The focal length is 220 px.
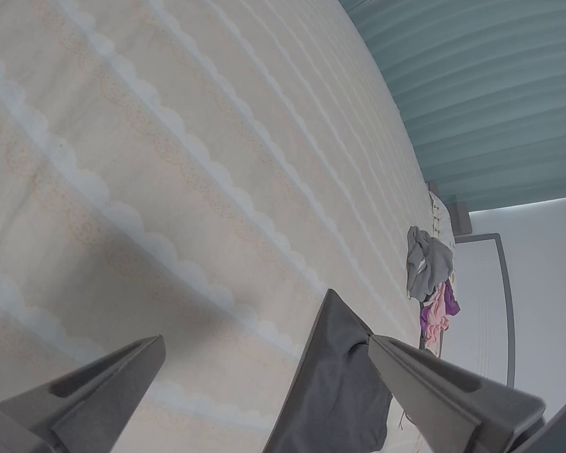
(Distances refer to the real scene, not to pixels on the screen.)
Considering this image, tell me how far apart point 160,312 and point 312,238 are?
0.579 feet

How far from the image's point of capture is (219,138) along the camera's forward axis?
0.178 metres

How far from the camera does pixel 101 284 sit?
100 mm

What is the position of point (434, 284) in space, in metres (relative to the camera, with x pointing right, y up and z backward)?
(0.420, -0.155, -0.541)

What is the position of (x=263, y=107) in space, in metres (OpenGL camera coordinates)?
(-0.020, 0.128, -0.225)

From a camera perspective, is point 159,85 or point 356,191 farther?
point 356,191

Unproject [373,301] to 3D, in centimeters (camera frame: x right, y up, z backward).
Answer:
(16.0, -13.1, -36.7)

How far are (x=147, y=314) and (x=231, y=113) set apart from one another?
179 mm

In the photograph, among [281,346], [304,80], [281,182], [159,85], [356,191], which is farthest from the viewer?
[356,191]

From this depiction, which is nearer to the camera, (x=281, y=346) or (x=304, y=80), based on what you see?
(x=281, y=346)

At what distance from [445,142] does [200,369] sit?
1828 mm

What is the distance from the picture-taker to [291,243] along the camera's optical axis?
226 millimetres

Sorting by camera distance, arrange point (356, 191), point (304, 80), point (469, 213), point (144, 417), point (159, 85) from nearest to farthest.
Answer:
point (144, 417)
point (159, 85)
point (304, 80)
point (356, 191)
point (469, 213)

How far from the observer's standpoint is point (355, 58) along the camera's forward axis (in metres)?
0.606

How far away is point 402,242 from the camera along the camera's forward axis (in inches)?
22.15

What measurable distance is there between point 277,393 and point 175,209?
0.619ft

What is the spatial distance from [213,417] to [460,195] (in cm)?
212.5

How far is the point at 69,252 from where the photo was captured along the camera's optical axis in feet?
0.294

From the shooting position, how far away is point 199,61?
0.170 m

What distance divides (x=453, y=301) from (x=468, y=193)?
1309 mm

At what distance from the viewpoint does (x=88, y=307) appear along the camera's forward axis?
92 mm

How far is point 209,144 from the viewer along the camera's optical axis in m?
0.170

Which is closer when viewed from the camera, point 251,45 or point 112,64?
point 112,64
